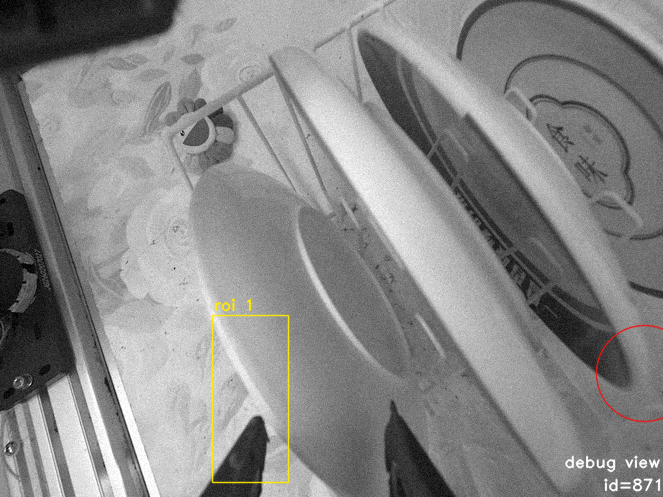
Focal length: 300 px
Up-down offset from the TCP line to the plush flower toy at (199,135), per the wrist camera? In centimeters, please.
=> 6.1 cm up relative to the gripper axis.
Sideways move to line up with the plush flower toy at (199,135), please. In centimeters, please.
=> I'd say 12.0 cm to the left.
